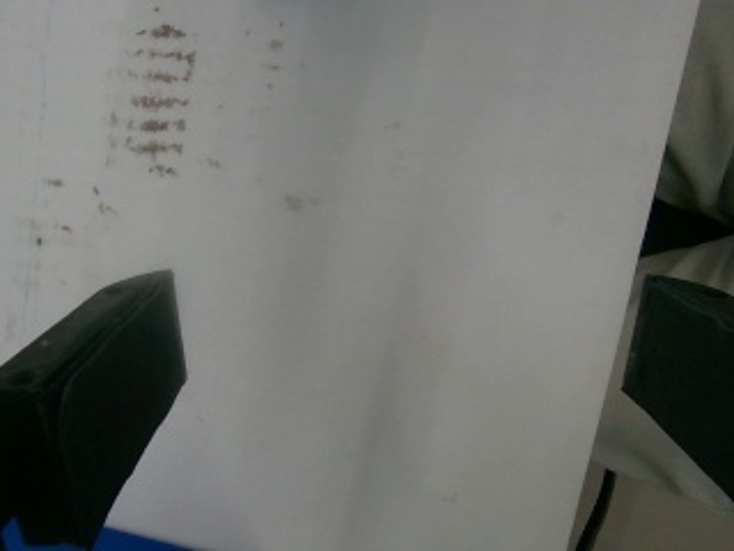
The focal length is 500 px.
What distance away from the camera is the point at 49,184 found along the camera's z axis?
24.9cm

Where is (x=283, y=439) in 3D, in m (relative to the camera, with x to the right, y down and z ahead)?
(-0.043, 0.083, 0.252)

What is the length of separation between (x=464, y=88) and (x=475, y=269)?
0.276 ft

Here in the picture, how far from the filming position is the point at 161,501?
260 mm

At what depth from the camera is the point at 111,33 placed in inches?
9.45

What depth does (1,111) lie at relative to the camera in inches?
9.76

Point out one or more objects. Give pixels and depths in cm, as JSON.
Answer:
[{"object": "white sheet", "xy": [326, 285], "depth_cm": 24.3}]

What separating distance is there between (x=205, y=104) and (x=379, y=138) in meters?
0.087

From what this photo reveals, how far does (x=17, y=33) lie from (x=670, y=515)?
955 millimetres

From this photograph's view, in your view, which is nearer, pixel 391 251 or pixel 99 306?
pixel 99 306

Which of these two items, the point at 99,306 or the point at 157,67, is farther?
the point at 157,67

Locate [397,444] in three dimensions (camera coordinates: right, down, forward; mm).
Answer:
(15, 84, 247)

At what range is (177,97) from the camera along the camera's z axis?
0.789 ft

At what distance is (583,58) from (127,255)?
0.779ft

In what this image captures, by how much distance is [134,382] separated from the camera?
0.075 meters

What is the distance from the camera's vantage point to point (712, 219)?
16.36 inches

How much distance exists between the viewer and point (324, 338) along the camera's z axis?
245 millimetres

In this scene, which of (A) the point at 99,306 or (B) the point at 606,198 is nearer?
(A) the point at 99,306
